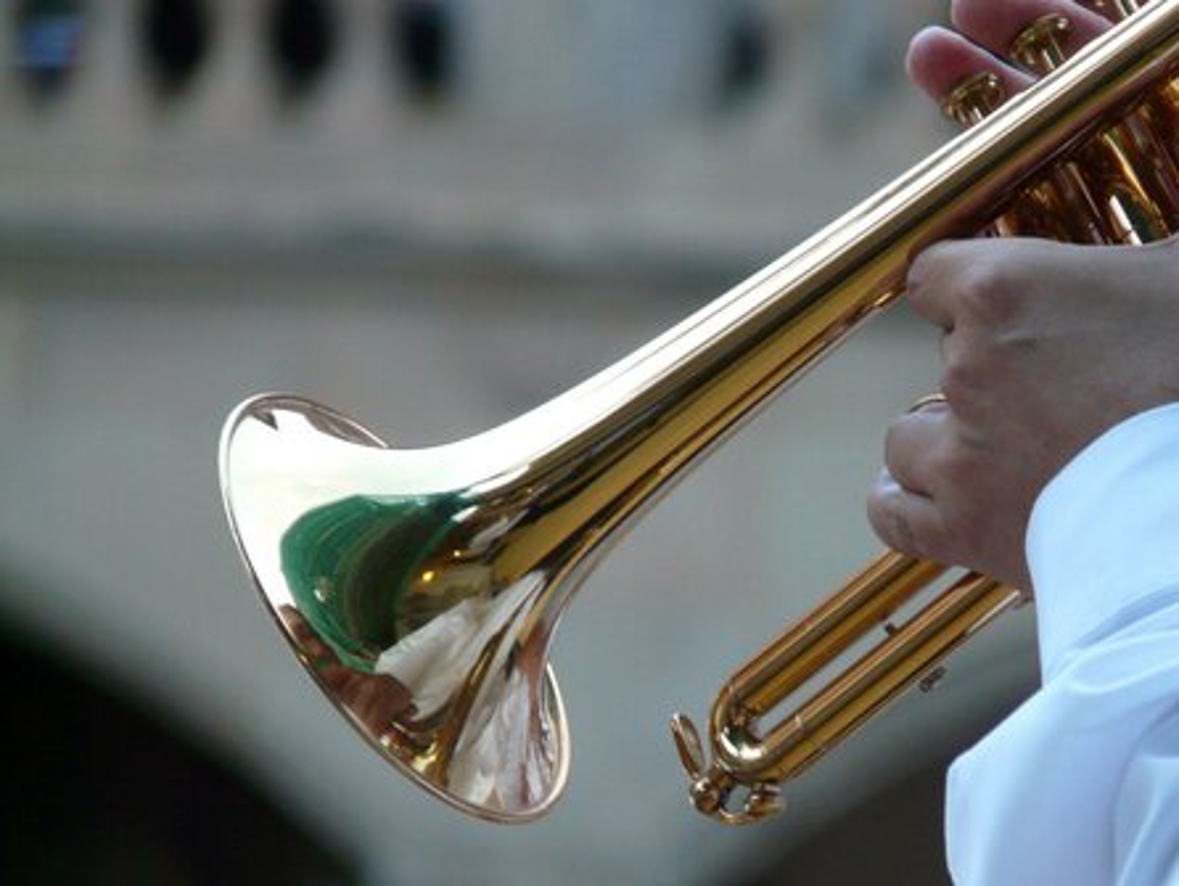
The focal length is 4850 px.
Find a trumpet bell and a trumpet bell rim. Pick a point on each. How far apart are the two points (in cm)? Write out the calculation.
Trumpet bell: pixel (400, 601), depth ~ 115.9 cm
Trumpet bell rim: pixel (352, 659), depth ~ 115.2 cm
Difference in the image plane ~ 1.7 cm
Depth difference = 115.9 - 115.2 = 0.7 cm
Straight-line distance = sqrt(difference in the image plane**2 + depth difference**2) = sqrt(1.7**2 + 0.7**2) = 1.8 cm
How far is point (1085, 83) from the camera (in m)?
1.122
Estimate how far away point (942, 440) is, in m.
1.046
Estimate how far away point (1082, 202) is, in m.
1.126
